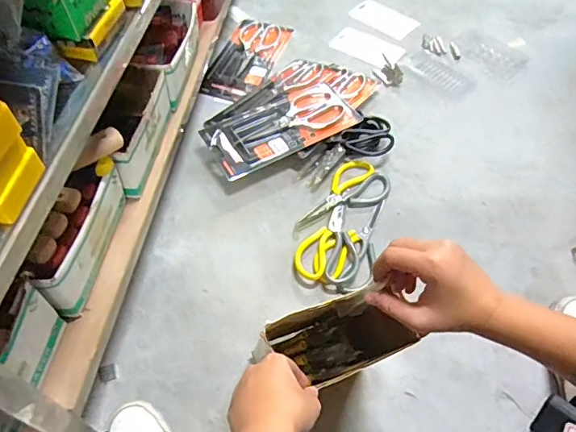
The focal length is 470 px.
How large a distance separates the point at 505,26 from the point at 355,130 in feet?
1.839

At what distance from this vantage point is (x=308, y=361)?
0.557 meters

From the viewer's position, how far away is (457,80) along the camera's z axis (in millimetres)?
1040

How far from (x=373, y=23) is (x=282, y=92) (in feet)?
1.163

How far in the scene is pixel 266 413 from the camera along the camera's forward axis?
1.089 feet

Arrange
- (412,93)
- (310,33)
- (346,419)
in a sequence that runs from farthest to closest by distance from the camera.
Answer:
(310,33) > (412,93) > (346,419)

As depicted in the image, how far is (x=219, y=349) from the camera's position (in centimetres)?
67.9

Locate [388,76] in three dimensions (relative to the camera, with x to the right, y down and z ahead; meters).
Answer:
(0.218, -0.303, 1.017)

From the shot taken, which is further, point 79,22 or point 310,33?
point 310,33

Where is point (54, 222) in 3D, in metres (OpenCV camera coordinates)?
(-0.259, 0.007, 0.521)

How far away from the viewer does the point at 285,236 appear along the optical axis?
794 millimetres

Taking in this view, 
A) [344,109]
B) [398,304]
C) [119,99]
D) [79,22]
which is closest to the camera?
[398,304]

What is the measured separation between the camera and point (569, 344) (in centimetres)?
32.2

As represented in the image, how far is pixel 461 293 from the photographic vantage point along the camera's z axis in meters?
0.361

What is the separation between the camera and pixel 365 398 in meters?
0.651

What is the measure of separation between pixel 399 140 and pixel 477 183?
16.8 cm

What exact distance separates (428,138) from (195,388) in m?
0.635

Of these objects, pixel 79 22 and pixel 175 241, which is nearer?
pixel 79 22

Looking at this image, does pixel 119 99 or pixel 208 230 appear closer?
pixel 119 99

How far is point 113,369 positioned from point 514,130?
34.26 inches

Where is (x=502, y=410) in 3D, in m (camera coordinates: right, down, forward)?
(0.294, 0.267, 0.644)

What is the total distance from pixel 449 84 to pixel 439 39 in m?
0.127

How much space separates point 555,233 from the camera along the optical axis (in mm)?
834
